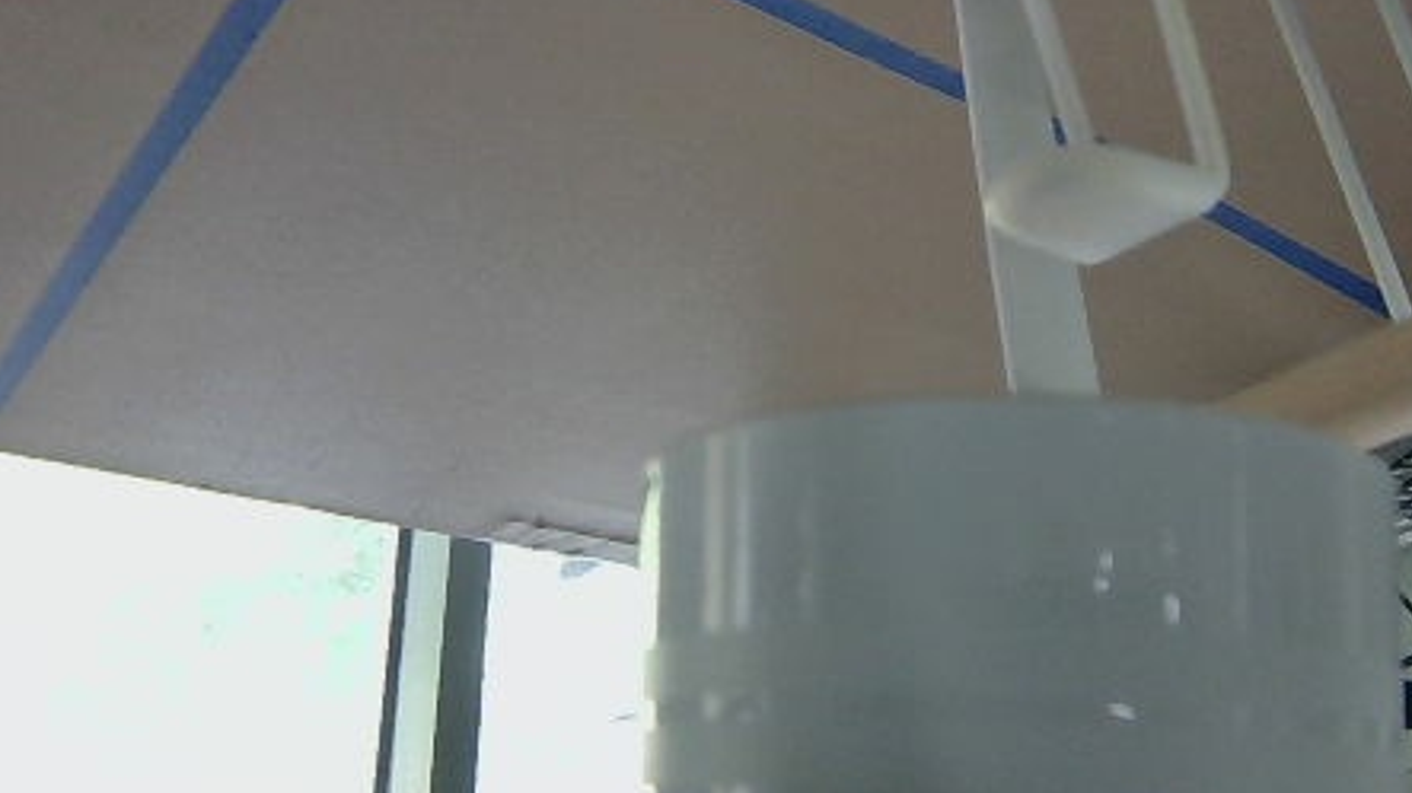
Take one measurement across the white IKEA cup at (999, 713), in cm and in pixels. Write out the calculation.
True size ≈ 5.7 cm
Endpoints: (648, 713), (1400, 713)
Size in the image = 1400 - 648 = 752 px
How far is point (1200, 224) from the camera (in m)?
0.479
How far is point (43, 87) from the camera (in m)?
0.385
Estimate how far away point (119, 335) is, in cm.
50.5
